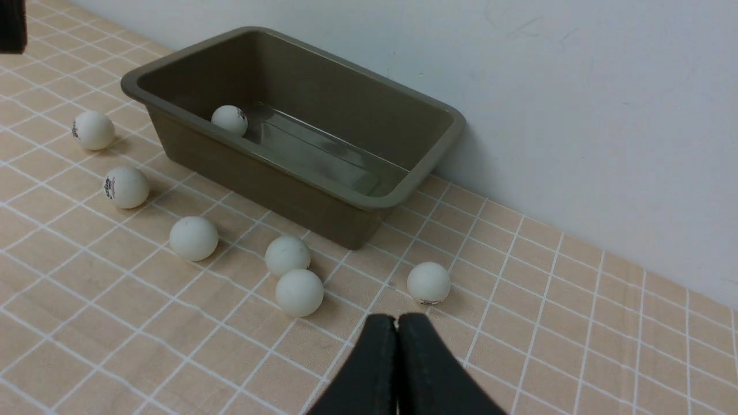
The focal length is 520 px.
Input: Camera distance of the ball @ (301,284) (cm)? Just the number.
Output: 42.8
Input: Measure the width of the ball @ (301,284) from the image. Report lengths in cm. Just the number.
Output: 3.9
